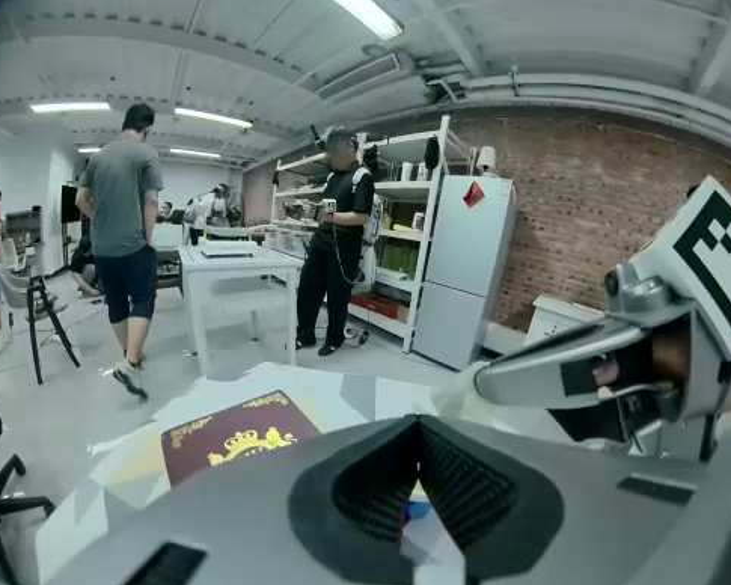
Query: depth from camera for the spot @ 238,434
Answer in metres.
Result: 0.21 meters
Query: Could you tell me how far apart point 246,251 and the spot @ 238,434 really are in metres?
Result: 1.14 meters
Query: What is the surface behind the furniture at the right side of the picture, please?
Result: It is a brick wall.
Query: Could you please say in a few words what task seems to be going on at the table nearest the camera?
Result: A robot gripper working at a table
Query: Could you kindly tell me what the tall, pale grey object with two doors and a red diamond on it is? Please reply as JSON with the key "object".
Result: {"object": "refrigerator"}
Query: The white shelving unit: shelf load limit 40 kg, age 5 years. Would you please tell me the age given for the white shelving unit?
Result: The white shelving unit's age is given as 5 years.
